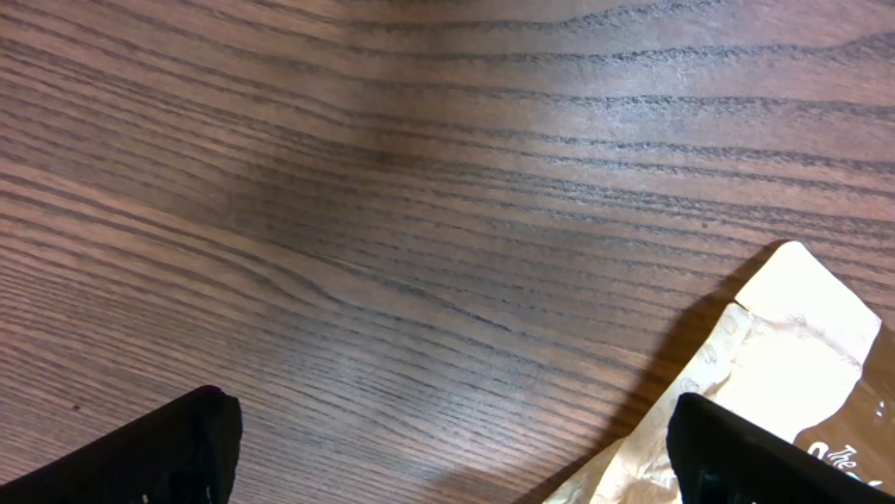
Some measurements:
finger-to-packet at (x=778, y=361) gap: 13.0 cm
